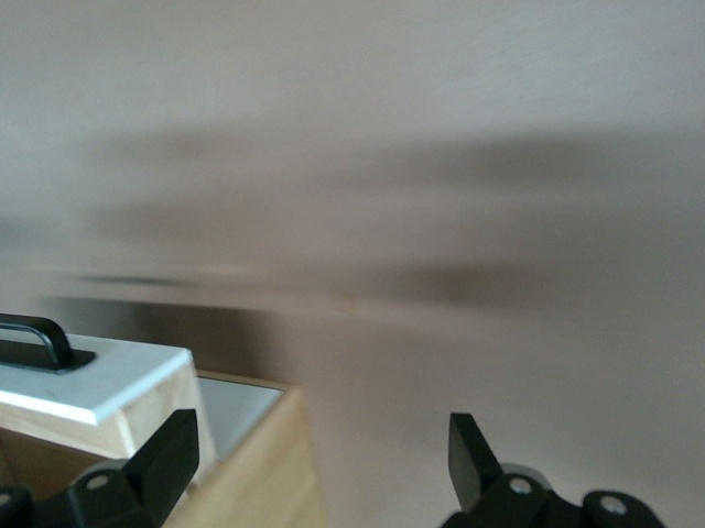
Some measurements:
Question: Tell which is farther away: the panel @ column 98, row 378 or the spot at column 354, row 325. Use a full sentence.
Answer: Ranking the panel @ column 98, row 378 and the spot at column 354, row 325 by depth, the farther comes out as the spot at column 354, row 325.

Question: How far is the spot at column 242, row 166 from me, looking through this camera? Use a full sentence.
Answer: The photo places the spot at column 242, row 166 at a depth of 37.4 cm.

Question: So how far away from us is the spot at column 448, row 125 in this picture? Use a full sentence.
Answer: In this image, the depth of the spot at column 448, row 125 is roughly 29.9 cm.

